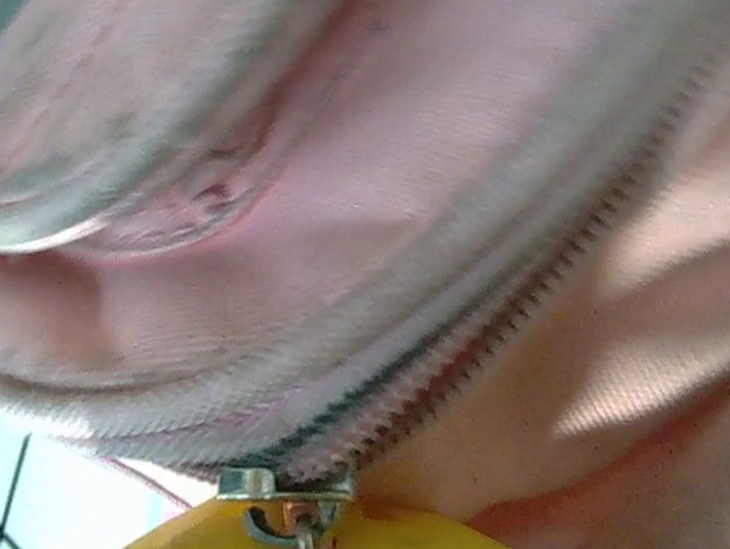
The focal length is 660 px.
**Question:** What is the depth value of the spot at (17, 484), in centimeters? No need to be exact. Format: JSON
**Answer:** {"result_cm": 29}

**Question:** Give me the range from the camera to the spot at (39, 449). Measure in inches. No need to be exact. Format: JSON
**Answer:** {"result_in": 11}

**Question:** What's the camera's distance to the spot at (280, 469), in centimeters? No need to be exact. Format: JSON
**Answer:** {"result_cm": 8}

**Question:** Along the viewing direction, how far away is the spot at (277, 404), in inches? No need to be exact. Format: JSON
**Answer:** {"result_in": 3}

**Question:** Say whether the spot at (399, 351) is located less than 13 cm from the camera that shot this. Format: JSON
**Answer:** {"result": true}

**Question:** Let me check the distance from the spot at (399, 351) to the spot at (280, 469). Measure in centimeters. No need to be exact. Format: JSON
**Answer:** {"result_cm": 2}

